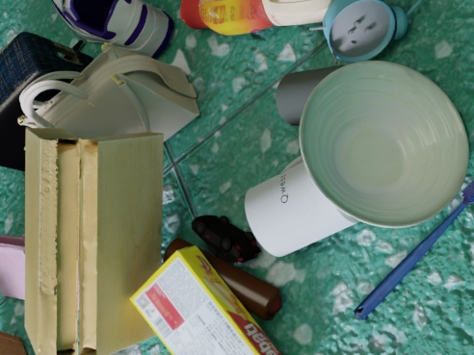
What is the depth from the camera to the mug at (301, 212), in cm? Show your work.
Edge pixels: (255, 238), (323, 193)
Real span across the line of sight ~ 8.9 cm
Apparent span = sqrt((323 - 255)**2 + (238 - 193)**2) = 82 px
Focal length ~ 880 px
Distance = focal length * real span / apparent span = 880 * 8.9 / 82 = 95.5 cm
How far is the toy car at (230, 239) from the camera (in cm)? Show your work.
Edge pixels: (193, 218), (256, 257)
Real span across the line of sight ~ 8.7 cm
Apparent span = sqrt((256 - 193)**2 + (257 - 218)**2) = 74 px
Distance = focal length * real span / apparent span = 880 * 8.7 / 74 = 103.5 cm
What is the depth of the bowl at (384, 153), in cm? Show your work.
Edge pixels: (300, 144), (468, 144)
Real span across the line of sight ~ 17.1 cm
Apparent span = 468 - 300 = 168 px
Distance = focal length * real span / apparent span = 880 * 17.1 / 168 = 89.6 cm
